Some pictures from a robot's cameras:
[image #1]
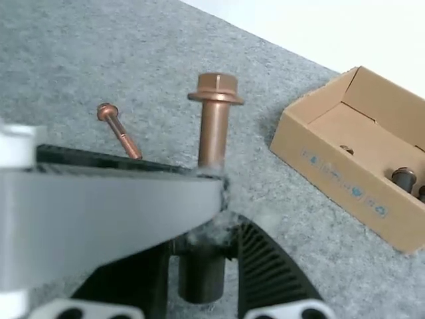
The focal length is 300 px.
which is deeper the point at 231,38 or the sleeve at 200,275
the point at 231,38
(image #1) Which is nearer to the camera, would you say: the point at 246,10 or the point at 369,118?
the point at 369,118
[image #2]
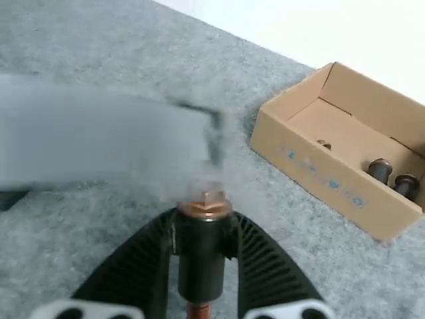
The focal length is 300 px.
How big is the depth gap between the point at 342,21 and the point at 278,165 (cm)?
roughly 11.6 centimeters
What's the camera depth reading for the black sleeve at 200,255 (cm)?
roughly 11.3 centimeters
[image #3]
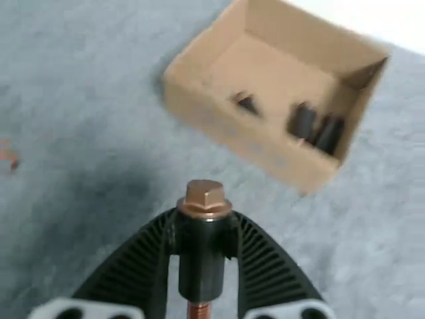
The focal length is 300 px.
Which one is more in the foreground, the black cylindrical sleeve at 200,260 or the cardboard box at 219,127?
the black cylindrical sleeve
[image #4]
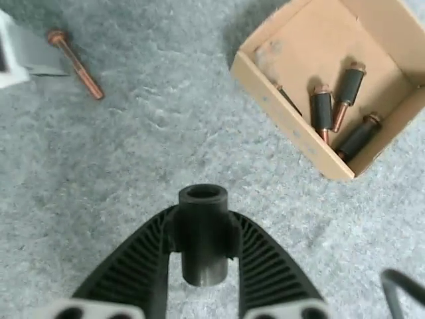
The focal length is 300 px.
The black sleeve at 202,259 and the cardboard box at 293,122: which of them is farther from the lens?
the cardboard box
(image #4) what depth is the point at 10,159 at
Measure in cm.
roughly 27.9 centimeters
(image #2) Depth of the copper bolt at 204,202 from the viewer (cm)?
roughly 11.5 centimeters
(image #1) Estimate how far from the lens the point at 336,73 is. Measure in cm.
roughly 44.7 centimeters
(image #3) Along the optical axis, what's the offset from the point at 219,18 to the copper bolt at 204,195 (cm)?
roughly -16.0 centimeters
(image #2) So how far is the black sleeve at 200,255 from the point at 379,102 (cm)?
roughly 31.6 centimeters
